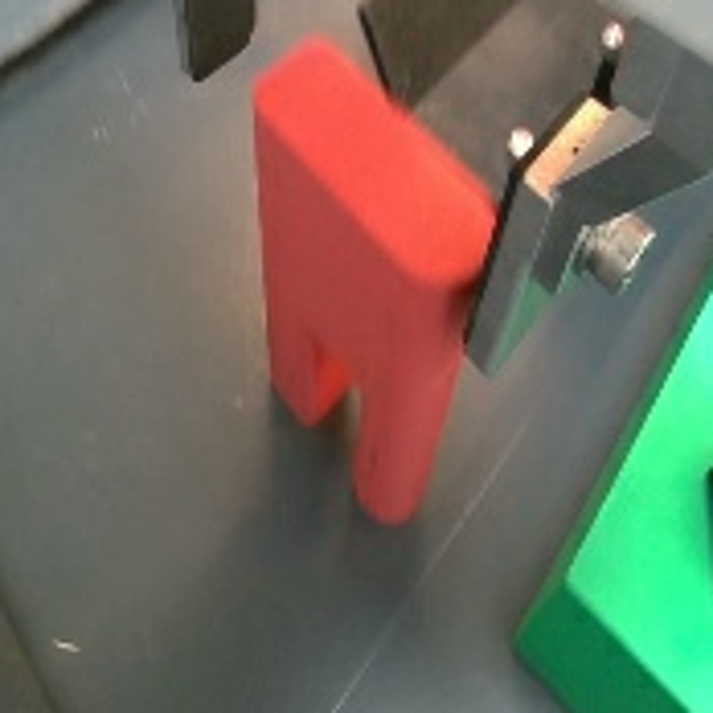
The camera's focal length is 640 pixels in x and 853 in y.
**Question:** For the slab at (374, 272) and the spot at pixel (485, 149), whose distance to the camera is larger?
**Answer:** spot at pixel (485, 149)

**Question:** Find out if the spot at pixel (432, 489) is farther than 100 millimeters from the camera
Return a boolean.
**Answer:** true

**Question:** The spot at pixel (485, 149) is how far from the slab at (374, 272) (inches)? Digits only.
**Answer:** 6.0

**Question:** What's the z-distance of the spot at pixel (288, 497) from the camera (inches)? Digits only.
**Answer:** 8.5

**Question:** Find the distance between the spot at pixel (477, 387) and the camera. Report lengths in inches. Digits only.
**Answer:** 9.3

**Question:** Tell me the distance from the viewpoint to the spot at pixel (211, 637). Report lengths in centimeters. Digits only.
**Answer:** 19.6

